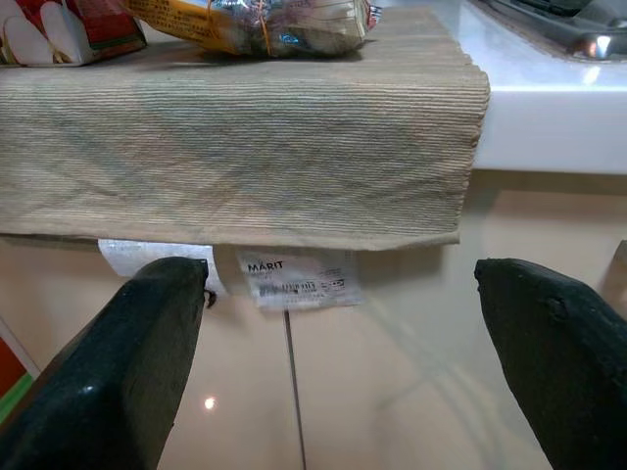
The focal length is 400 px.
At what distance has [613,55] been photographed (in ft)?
0.57

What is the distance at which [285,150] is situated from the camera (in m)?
0.18

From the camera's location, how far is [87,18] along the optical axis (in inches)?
8.62

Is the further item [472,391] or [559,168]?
[472,391]

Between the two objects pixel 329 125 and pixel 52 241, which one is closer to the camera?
pixel 329 125

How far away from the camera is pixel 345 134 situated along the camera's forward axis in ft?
0.55

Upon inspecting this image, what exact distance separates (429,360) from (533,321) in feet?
0.71

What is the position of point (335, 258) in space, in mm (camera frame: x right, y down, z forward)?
(15, 17, 231)

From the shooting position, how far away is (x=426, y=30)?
0.779ft

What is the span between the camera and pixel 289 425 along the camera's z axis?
0.37 meters

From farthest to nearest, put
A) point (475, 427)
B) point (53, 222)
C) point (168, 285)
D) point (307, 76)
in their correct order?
point (475, 427) → point (53, 222) → point (307, 76) → point (168, 285)

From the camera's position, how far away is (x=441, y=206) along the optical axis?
17.8 cm

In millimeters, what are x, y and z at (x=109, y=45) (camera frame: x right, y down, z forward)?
(-119, -110, 234)

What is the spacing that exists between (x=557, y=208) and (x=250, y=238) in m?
0.15

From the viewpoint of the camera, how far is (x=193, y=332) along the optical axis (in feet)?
0.30

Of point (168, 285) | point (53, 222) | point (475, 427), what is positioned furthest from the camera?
point (475, 427)

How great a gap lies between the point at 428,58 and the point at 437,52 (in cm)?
1.2

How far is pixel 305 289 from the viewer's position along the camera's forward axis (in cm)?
25.3

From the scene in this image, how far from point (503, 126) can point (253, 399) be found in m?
0.30

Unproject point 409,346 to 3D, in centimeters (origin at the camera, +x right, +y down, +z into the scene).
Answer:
(6.9, 8.0, 27.2)

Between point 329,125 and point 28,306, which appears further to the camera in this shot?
point 28,306

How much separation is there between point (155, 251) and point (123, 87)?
0.09m

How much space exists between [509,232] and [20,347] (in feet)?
1.45
